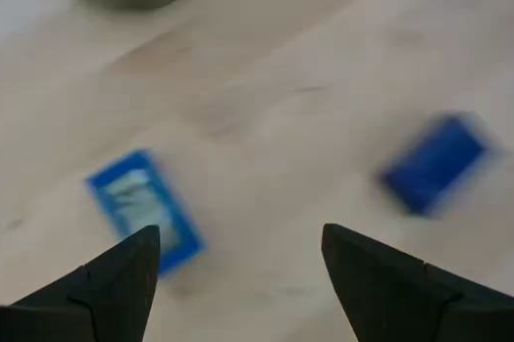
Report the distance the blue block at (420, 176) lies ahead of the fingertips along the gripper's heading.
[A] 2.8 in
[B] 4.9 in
[A] 2.8 in
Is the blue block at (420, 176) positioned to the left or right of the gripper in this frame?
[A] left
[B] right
[B] right
